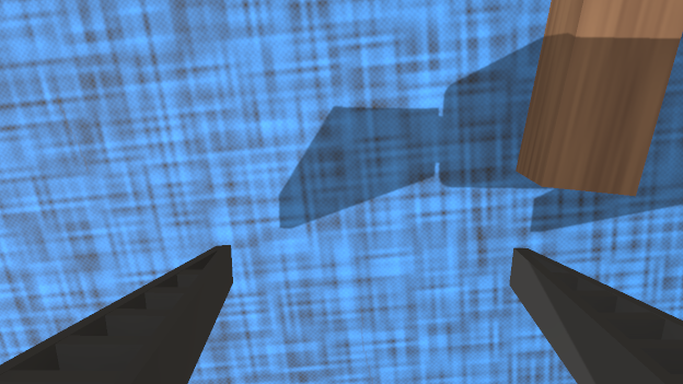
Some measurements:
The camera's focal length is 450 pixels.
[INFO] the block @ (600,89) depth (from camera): 12.9 cm
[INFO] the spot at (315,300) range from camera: 17.2 cm
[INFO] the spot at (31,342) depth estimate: 17.8 cm
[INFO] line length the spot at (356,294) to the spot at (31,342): 12.9 cm
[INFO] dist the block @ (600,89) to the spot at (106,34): 15.3 cm
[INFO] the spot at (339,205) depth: 16.2 cm
